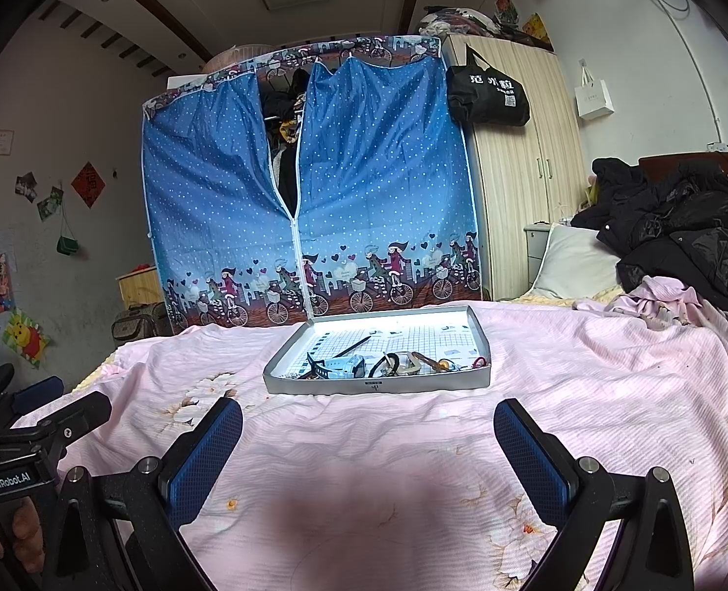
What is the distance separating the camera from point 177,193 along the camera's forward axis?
1.18 metres

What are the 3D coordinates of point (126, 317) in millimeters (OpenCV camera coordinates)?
(-1297, 93, 1273)

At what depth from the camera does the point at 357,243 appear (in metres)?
1.21

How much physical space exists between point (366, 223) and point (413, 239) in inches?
7.83

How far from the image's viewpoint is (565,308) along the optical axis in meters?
0.53

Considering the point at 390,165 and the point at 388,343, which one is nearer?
the point at 388,343

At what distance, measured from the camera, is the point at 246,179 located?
1164mm

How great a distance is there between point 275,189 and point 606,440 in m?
1.30

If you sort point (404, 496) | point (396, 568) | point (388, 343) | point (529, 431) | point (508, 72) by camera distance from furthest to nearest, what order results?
point (508, 72) → point (388, 343) → point (404, 496) → point (396, 568) → point (529, 431)

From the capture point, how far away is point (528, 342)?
444mm

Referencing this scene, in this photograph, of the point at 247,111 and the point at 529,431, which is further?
the point at 247,111

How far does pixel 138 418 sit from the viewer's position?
33.4cm

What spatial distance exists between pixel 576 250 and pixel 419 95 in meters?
0.91

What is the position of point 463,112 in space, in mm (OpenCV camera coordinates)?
(412, -784, 1058)

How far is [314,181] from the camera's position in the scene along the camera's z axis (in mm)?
1202

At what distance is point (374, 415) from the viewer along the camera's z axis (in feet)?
1.16

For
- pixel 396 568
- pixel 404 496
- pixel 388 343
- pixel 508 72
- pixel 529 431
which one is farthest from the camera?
pixel 508 72

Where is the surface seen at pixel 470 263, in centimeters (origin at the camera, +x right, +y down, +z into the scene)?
(47.7, -15.0, 129.5)

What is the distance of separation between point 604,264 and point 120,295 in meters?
2.59

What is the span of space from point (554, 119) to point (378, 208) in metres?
1.10

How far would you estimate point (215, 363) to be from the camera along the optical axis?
0.55 meters

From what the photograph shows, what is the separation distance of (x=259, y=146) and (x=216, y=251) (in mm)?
499

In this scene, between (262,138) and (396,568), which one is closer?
(396,568)
